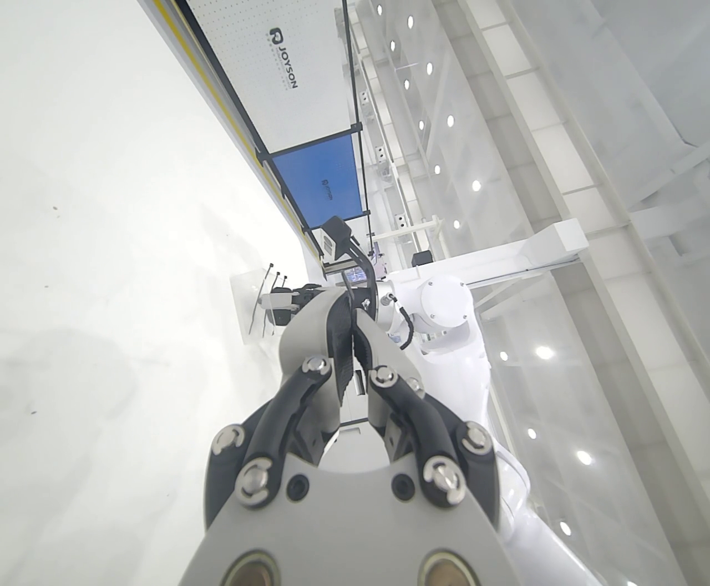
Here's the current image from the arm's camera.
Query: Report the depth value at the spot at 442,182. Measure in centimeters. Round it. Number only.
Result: 466
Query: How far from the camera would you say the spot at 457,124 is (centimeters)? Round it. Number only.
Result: 383
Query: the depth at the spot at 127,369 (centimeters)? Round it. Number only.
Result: 17
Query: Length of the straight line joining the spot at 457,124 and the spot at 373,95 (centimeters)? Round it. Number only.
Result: 223
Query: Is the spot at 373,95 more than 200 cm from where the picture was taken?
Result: yes
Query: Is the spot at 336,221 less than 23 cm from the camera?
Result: no
